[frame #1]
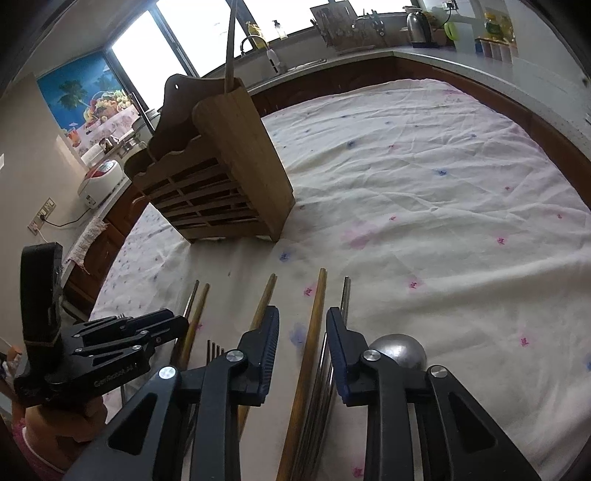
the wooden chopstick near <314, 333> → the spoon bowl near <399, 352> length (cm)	5.6
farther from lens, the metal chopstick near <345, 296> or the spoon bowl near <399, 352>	metal chopstick
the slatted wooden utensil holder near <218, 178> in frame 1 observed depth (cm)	16.5
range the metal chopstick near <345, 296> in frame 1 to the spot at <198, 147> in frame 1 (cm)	14.9
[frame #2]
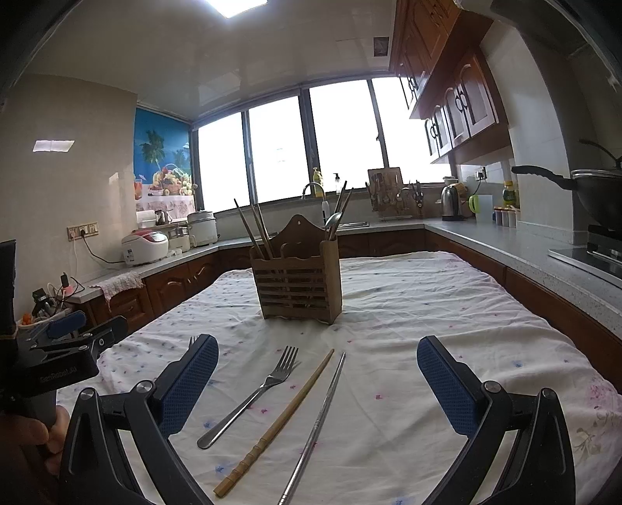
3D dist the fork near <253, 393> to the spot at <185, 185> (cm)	253.5
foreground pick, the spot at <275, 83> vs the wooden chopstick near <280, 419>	wooden chopstick near <280, 419>
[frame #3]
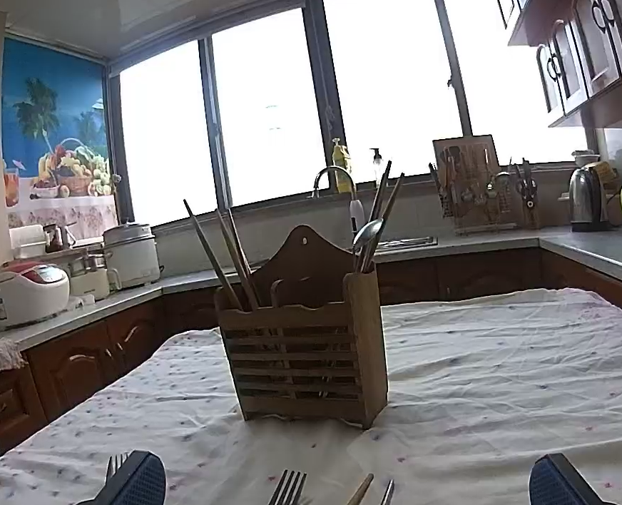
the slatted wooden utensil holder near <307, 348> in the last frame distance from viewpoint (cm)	38.5
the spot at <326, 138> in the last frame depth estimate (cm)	219.4
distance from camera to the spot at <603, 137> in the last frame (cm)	174.9
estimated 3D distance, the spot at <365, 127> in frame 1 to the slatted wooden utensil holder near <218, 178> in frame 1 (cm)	24.0
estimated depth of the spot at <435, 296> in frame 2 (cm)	42.1
